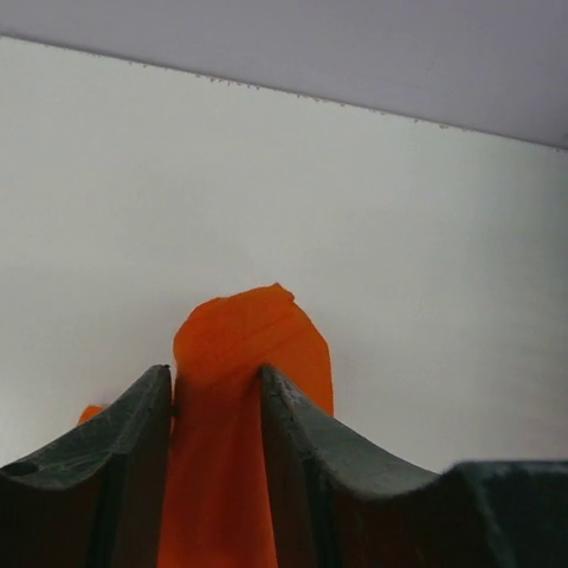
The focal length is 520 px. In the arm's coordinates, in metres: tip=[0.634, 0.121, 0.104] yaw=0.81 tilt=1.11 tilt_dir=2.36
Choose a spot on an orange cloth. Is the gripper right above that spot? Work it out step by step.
Orange cloth: at (249, 330)
Spot straight below the gripper: (216, 382)
Error right in the picture ~ 0.010 m
Error up in the picture ~ 0.015 m
Picture right, in the arm's axes = (cos(yaw), sin(yaw)) = (cos(0.81), sin(0.81)) = (0.689, 0.724)
Picture up, in the arm's axes = (-sin(yaw), cos(yaw)) = (-0.724, 0.689)
Move = error right * picture right + error up * picture up = 0.010 * (0.689, 0.724) + 0.015 * (-0.724, 0.689) = (-0.004, 0.018) m
Goal = tip + move = (0.634, 0.121) + (-0.004, 0.018) = (0.630, 0.139) m
Distance to move = sqrt((-0.004)**2 + 0.018**2) = 0.018 m
Lined up (within 0.02 m)? 0.018 < 0.02, so yes
